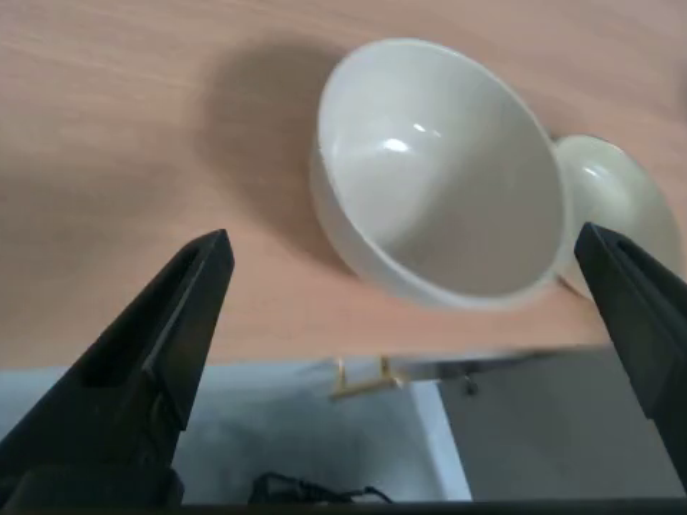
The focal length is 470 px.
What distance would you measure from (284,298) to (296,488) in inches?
32.29

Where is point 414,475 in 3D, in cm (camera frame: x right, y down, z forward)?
(15.9, 48.7, 102.3)

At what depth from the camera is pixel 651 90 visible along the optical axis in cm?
40.6

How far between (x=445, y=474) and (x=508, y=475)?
314 millimetres

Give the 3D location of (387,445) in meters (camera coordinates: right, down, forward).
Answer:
(0.098, 0.416, 1.022)

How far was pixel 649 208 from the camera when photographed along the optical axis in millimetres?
327

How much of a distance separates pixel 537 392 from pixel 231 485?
1.916 ft

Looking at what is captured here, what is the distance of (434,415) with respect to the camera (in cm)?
106.4

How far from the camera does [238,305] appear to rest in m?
0.218

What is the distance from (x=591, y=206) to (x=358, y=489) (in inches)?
33.56

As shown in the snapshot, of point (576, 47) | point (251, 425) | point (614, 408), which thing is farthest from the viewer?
point (251, 425)

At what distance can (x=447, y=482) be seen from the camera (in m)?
1.023

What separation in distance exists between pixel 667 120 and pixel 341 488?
870 millimetres

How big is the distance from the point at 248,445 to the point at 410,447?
0.367m

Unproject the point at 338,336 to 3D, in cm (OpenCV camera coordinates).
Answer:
(-0.2, 3.9, 23.2)

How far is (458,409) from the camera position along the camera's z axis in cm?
84.9

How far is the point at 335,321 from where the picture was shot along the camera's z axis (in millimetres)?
233

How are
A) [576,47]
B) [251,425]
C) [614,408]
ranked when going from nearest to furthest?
[576,47] → [614,408] → [251,425]

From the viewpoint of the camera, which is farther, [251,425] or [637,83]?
[251,425]

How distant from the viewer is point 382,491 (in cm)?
98.9

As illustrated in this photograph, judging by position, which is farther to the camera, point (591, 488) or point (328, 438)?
point (328, 438)

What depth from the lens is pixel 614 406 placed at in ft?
1.824

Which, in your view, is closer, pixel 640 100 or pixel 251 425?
pixel 640 100
